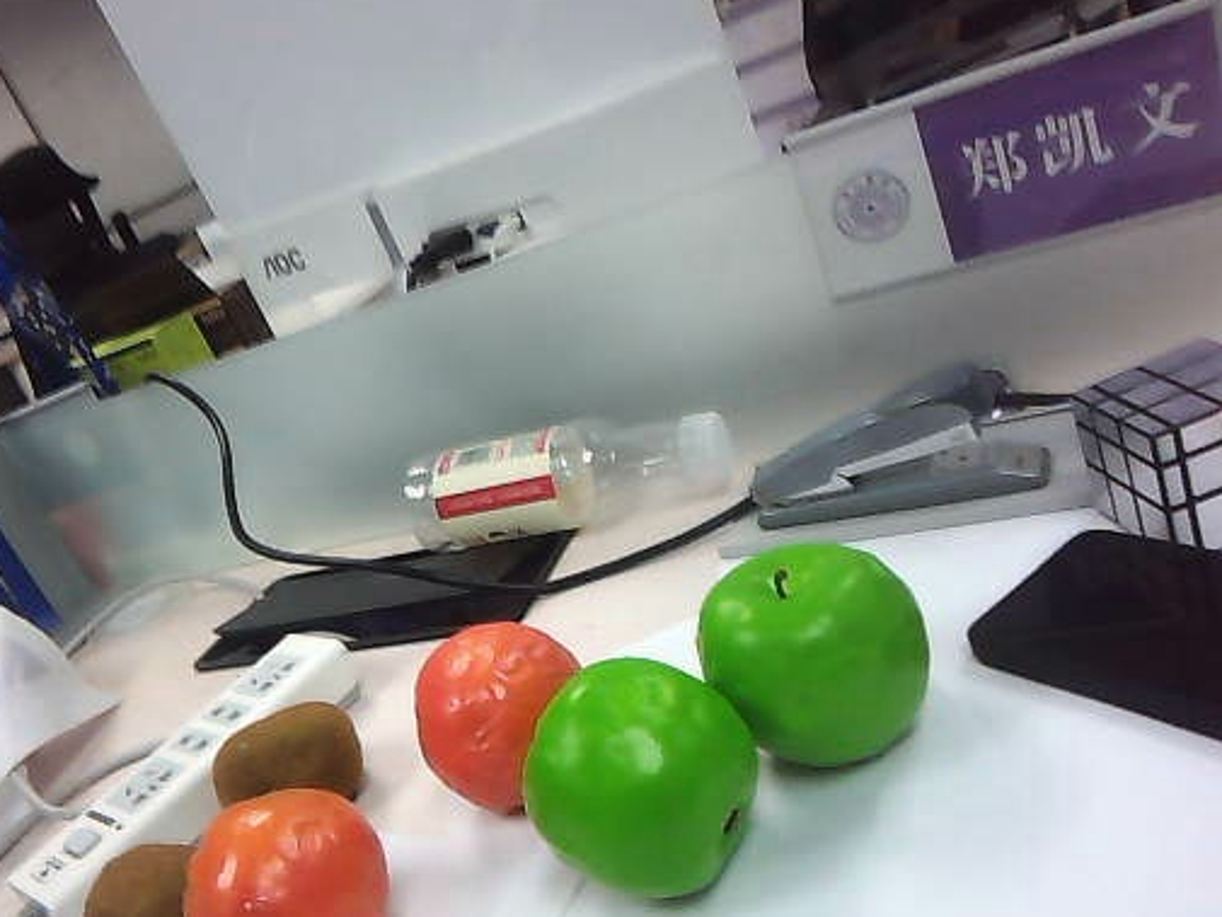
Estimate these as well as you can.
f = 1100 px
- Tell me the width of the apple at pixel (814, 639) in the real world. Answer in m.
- 0.073 metres
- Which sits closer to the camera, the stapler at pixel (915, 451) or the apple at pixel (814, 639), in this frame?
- the apple
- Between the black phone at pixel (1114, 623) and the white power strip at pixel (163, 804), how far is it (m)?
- 0.417 metres
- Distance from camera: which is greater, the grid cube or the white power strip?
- the white power strip
